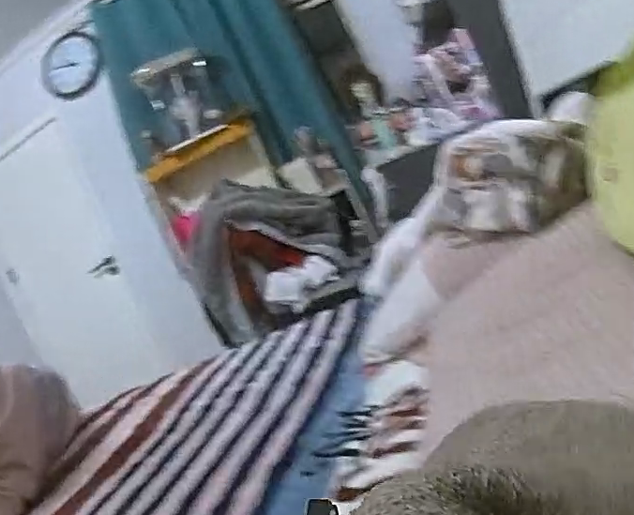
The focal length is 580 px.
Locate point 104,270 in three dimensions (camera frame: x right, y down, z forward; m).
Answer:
(-1.268, 0.042, 3.309)

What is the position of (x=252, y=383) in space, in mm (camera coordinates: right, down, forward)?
(-118, 226, 1030)

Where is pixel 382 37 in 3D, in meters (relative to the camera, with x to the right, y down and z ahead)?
(0.321, -1.164, 2.872)

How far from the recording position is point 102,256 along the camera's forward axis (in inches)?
129.98

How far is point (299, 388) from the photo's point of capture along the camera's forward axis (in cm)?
87.2

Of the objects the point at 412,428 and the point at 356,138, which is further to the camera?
the point at 356,138

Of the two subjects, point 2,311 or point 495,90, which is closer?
point 495,90

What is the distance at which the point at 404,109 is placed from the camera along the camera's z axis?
2.837 m

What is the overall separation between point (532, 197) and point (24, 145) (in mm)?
3439

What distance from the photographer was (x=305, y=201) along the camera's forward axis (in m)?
2.238

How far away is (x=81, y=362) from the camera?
11.247 ft

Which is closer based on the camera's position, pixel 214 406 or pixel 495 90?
pixel 214 406

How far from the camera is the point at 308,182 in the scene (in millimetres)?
2828

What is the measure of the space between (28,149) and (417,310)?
128.39 inches

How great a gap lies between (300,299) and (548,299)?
155.5cm

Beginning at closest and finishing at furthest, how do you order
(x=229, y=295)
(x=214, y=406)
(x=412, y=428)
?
(x=412, y=428) < (x=214, y=406) < (x=229, y=295)

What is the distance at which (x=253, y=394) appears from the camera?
3.107 ft

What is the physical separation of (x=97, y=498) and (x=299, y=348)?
49.2 centimetres

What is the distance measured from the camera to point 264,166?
2.913 meters

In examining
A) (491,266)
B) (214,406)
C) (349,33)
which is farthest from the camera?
(349,33)

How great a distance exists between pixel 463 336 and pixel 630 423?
398mm

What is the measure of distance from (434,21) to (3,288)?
3055mm

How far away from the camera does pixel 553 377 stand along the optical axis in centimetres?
36.4
